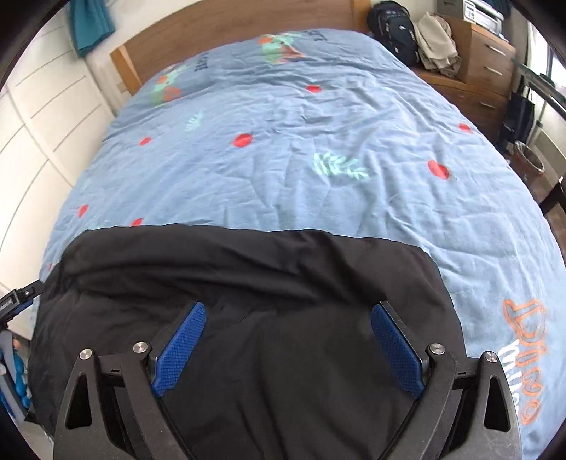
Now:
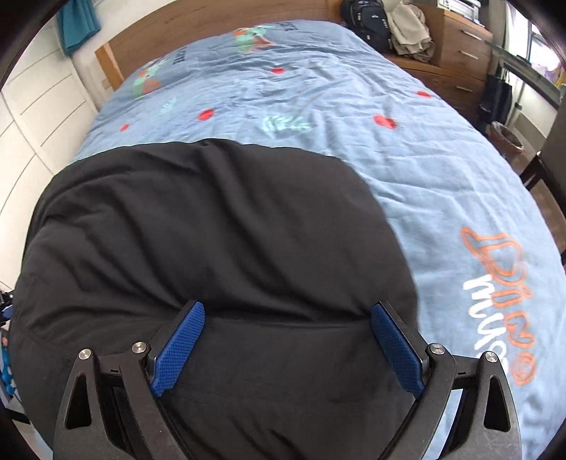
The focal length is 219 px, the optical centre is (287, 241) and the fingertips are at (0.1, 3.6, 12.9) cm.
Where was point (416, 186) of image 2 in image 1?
[470, 253]
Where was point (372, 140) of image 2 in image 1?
[429, 195]
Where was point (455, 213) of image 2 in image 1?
[500, 285]
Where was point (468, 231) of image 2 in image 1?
[509, 302]
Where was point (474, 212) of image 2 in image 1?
[514, 281]
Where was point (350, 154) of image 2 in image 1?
[412, 215]
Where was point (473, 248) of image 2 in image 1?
[510, 318]
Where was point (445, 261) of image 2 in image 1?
[487, 333]
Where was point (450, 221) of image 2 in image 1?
[496, 294]
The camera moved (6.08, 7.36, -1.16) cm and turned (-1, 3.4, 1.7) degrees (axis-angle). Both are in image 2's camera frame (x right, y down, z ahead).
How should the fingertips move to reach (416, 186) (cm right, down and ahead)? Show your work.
Match in image 1: (470, 253)
Lens distortion: too large to triangulate
Estimated depth ≈ 22.6 cm
Right of the camera ≈ 15.7 cm
Down from the camera ≈ -6.7 cm
Offset = (right, down, depth) - fingertips = (15.7, -6.7, 22.6) - (0.1, 3.6, 12.9) = (15.6, -10.3, 9.7) cm
Would the fingertips close on that exact spot? no
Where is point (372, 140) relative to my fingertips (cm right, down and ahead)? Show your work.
Match in image 1: (429, 195)
Lens distortion: too large to triangulate
Estimated depth ≈ 27.8 cm
Right of the camera ≈ 12.4 cm
Down from the camera ≈ -14.8 cm
Offset = (right, down, depth) - fingertips = (12.4, -14.8, 27.8) - (0.1, 3.6, 12.9) = (12.3, -18.4, 14.9) cm
Would the fingertips close on that exact spot? no
